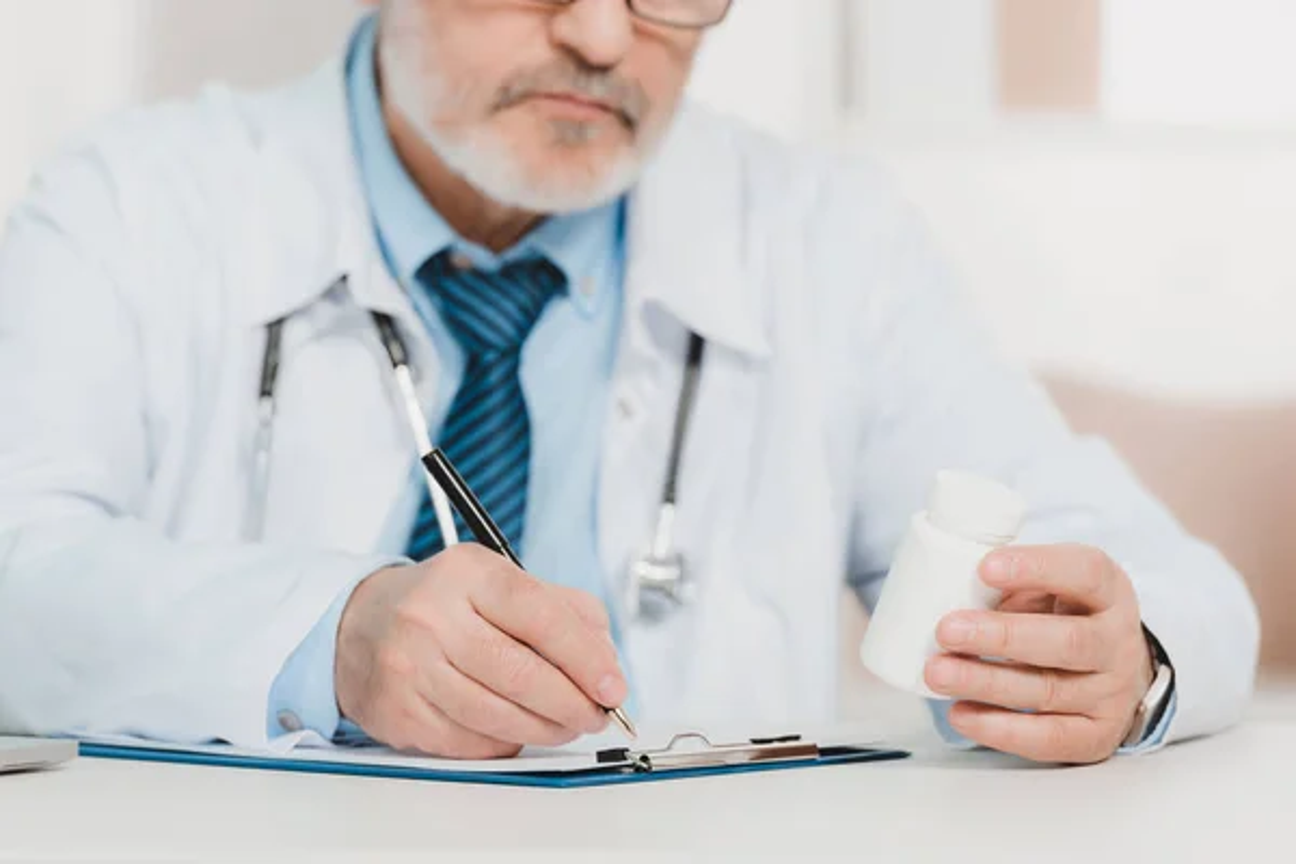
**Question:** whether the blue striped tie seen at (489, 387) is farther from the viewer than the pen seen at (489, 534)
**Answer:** Yes

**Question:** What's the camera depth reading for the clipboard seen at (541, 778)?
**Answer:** Approx. 1.08 m

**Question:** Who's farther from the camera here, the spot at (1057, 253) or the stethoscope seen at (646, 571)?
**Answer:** The spot at (1057, 253)

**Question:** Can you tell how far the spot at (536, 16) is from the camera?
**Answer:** Approx. 1.40 m

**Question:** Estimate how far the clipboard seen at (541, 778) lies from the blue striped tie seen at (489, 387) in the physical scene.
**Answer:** Approx. 0.40 m

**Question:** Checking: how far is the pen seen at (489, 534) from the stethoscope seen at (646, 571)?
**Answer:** Approx. 0.27 m

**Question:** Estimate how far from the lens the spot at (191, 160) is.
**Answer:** Approx. 1.48 m

